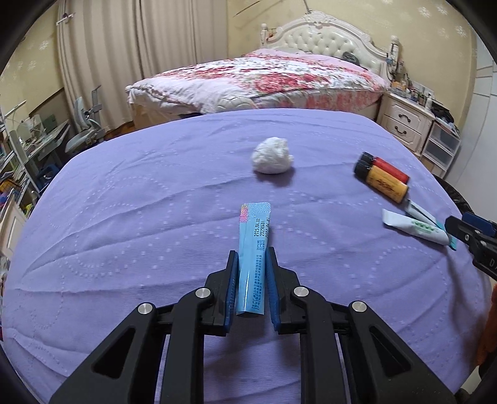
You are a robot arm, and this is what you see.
Which side of the red bottle located at column 370, row 159, left or right from the camera's view, can a gripper come in from sideways with no risk of bumping the blue tube?
right
If the red bottle located at column 370, row 159 should be pushed away from the blue tube, do the fingers go on its right or left side in the camera image?
left
